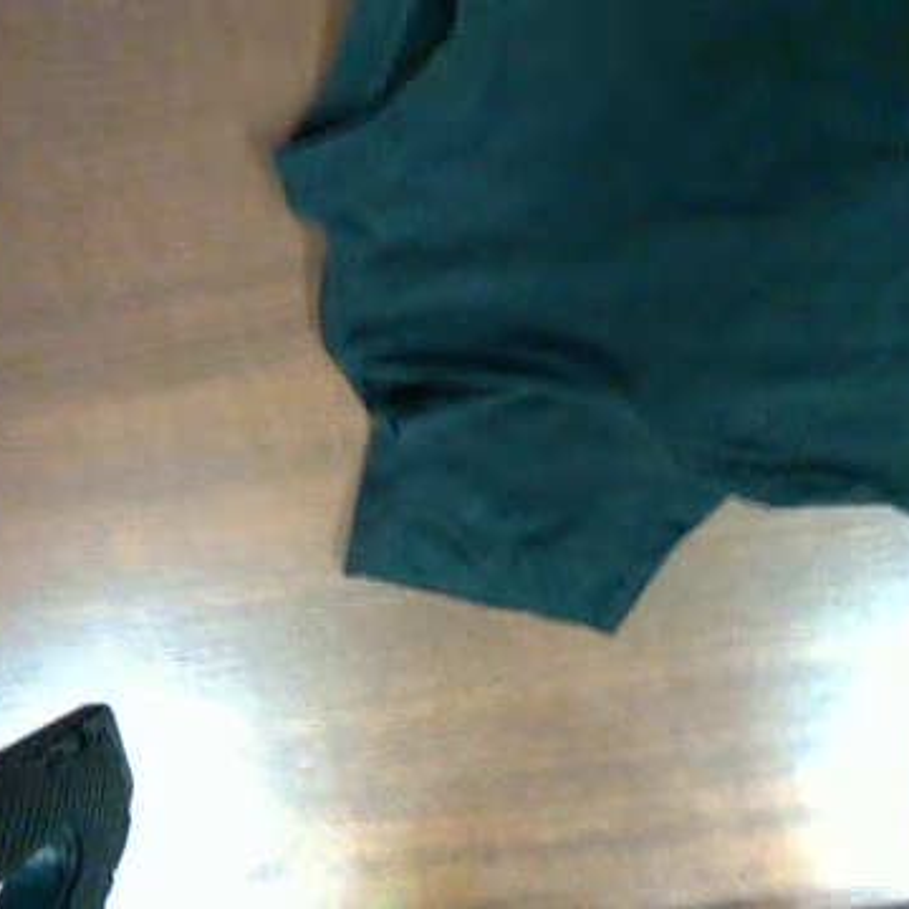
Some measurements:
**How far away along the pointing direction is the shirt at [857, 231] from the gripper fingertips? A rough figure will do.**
Approximately 26 cm.

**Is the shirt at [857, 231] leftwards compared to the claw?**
No

